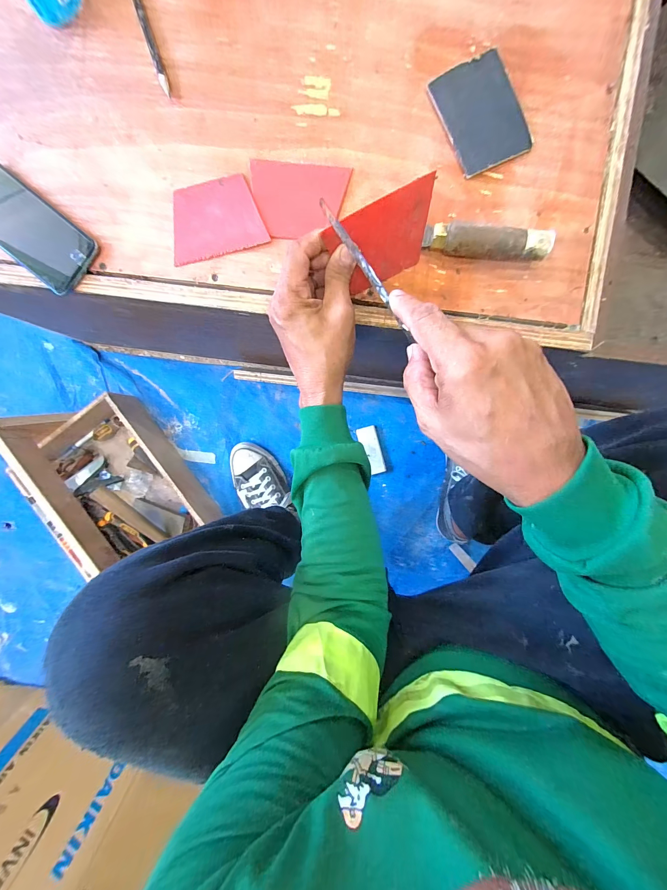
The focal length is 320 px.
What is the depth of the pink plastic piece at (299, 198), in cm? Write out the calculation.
Endpoints: (249, 178), (350, 178)
Real span: about 11.1 cm
Apparent span = 350 - 249 = 101 px
Distance from the camera = focal length * real span / apparent span = 320 * 11.1 / 101 = 35.2 cm
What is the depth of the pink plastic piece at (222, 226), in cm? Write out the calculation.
Endpoints: (173, 262), (270, 236)
Real span: about 11.1 cm
Apparent span = sqrt((270 - 173)^2 + (262 - 236)^2) = 100 px
Distance from the camera = focal length * real span / apparent span = 320 * 11.1 / 100 = 35.5 cm
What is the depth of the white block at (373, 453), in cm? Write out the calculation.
Endpoints: (364, 427), (378, 474)
Real span: about 10.8 cm
Apparent span = sqrt((378 - 364)^2 + (474 - 427)^2) = 49 px
Distance from the camera = focal length * real span / apparent span = 320 * 10.8 / 49 = 70.5 cm
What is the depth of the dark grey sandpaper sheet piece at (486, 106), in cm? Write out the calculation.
Endpoints: (459, 64), (502, 164)
Real span: about 11.5 cm
Apparent span = sqrt((502 - 459)^2 + (164 - 64)^2) = 109 px
Distance from the camera = focal length * real span / apparent span = 320 * 11.5 / 109 = 33.8 cm
